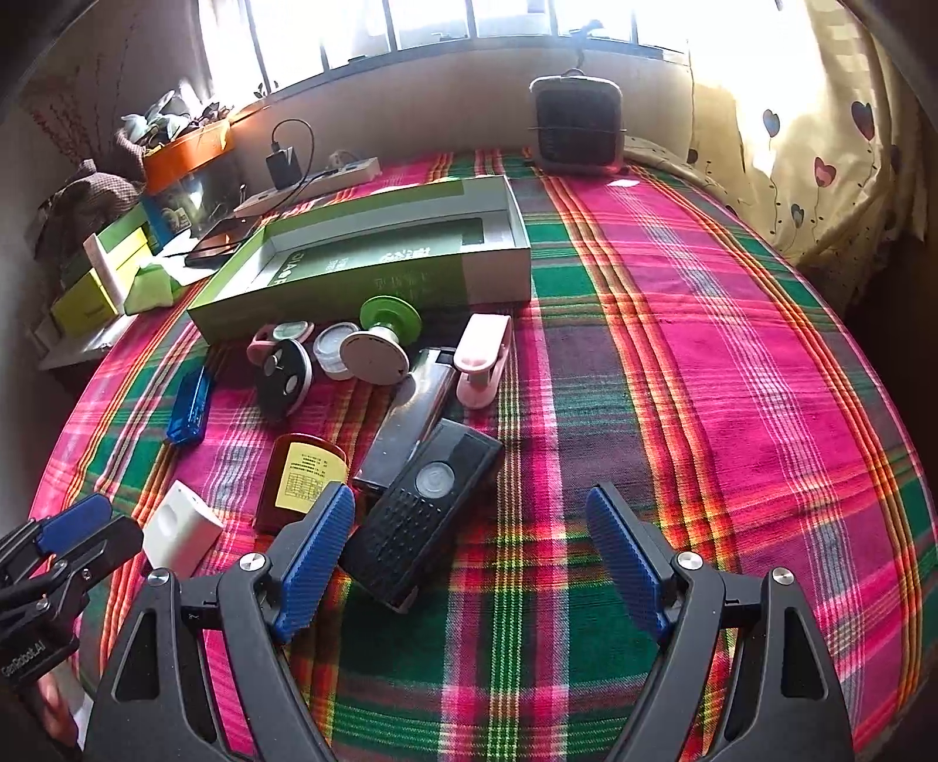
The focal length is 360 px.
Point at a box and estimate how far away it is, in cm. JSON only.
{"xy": [447, 242], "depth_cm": 26.3}
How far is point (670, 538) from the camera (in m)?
0.107
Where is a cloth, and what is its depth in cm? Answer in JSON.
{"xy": [675, 366], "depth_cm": 15.8}
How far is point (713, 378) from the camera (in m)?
0.150
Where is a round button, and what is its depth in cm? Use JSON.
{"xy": [434, 480], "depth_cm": 11.4}
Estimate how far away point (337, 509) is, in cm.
9.8
